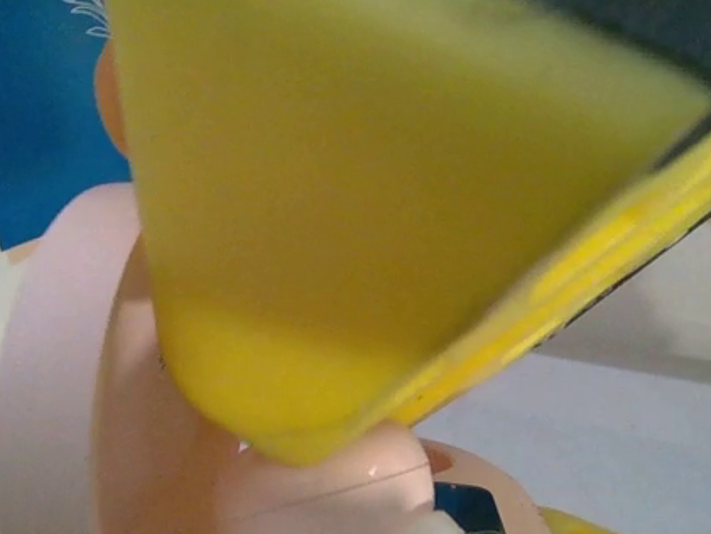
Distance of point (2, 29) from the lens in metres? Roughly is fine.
0.60
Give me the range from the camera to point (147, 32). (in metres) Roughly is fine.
0.04
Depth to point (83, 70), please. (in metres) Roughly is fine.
0.68
